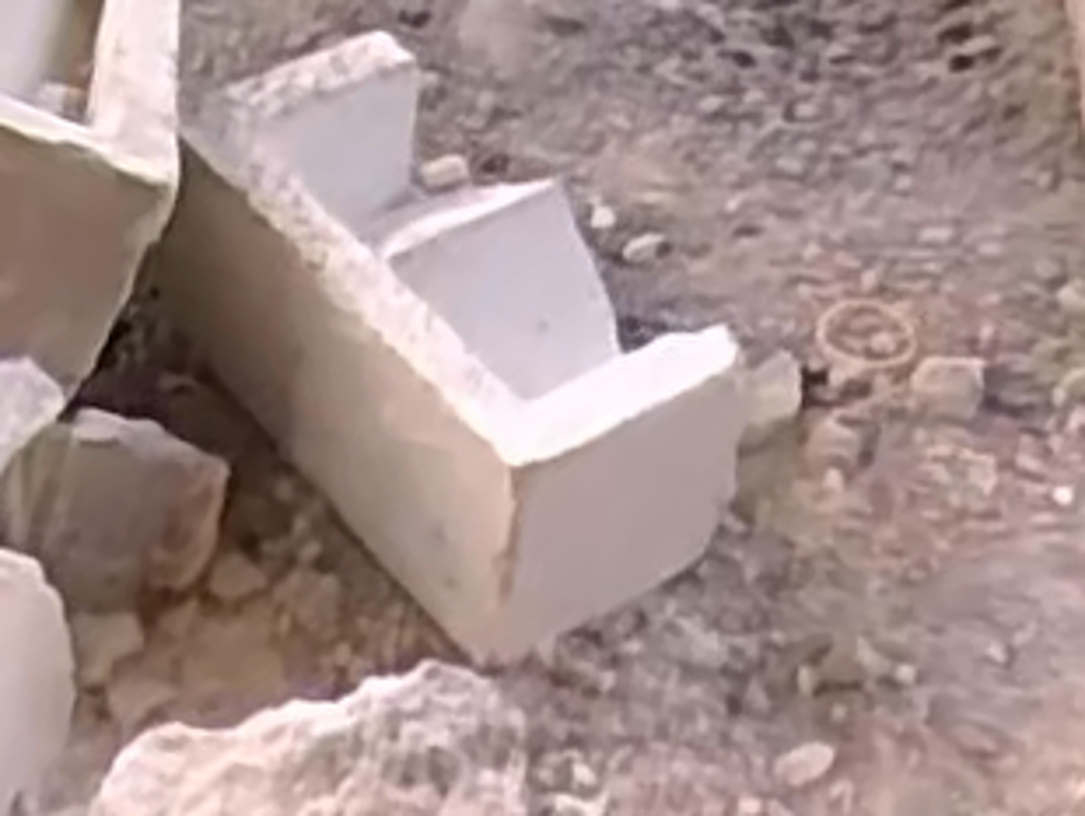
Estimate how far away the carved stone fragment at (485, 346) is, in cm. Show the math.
Edge pixels: (221, 90), (676, 578)
True size ≈ 22.9 cm
Size in the image = √((676 − 221)² + (578 − 90)²) = 667 px
Focal length ≈ 2100 px
Depth = focal length × true size ÷ size in the image = 2100 × 22.9 ÷ 667 = 72.1 cm
